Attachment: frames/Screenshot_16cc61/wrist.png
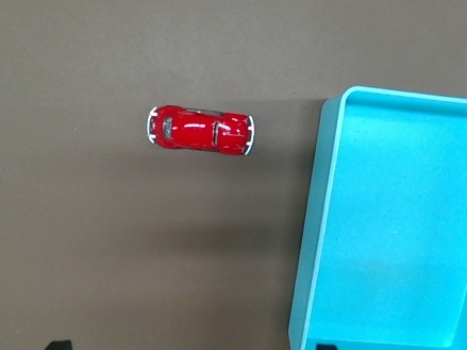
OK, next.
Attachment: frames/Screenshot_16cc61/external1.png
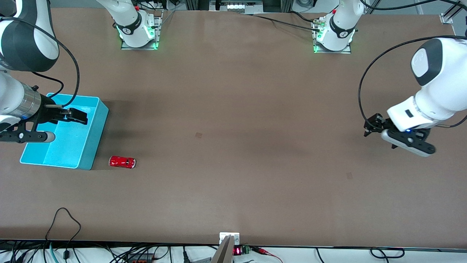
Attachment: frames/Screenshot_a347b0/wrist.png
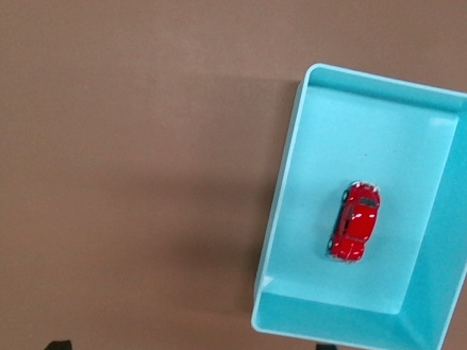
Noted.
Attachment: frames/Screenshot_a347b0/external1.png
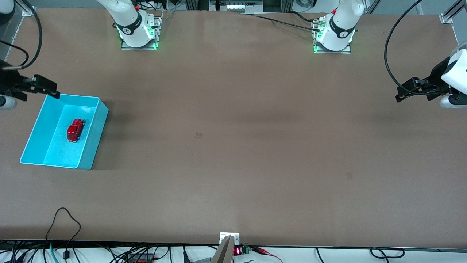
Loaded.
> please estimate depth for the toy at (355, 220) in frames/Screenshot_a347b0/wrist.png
I'd say 533 mm.
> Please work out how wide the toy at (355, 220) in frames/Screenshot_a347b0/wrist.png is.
Maybe 48 mm.
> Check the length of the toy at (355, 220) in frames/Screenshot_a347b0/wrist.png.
I'd say 108 mm.
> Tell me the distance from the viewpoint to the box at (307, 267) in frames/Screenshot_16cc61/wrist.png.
Its depth is about 434 mm.
